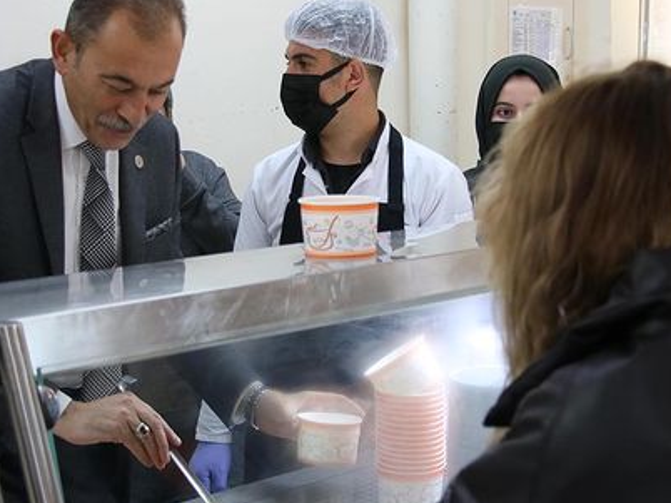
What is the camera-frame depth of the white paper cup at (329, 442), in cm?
211.7
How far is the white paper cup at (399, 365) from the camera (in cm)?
206.1
